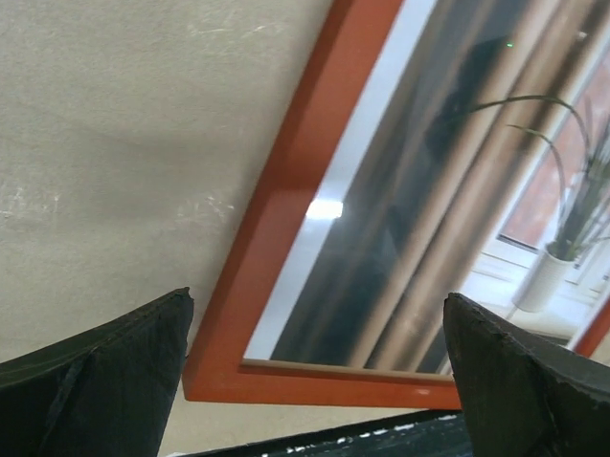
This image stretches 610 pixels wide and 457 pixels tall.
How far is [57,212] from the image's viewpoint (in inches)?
6.71

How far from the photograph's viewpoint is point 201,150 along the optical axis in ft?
0.584

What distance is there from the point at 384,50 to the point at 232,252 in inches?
4.59

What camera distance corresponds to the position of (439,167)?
22.0 cm

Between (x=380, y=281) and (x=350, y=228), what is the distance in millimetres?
43

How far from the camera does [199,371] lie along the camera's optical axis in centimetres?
21.5

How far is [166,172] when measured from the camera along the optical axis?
17.7 cm

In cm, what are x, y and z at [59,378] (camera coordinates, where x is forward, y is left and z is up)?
(7.9, 4.5, -2.7)

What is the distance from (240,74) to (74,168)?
7.4cm

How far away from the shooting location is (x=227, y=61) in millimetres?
166

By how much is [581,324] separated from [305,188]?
0.965 feet

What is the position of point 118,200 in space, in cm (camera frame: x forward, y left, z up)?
(17.6, 7.6, 1.2)

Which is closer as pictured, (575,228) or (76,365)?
(76,365)

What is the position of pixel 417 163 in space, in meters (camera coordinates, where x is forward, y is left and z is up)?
(0.215, -0.060, 0.035)

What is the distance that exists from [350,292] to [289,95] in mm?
114

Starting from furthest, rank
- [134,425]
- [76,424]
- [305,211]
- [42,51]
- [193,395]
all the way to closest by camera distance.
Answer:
[193,395]
[305,211]
[42,51]
[134,425]
[76,424]

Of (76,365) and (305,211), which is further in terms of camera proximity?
(305,211)

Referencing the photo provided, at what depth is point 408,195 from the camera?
22.2cm

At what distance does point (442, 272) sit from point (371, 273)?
0.054m

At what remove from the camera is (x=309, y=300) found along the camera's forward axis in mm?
228

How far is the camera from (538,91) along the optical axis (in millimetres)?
220

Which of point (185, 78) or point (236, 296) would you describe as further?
point (236, 296)

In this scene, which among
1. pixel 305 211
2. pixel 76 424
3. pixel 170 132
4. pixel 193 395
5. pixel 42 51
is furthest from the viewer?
pixel 193 395
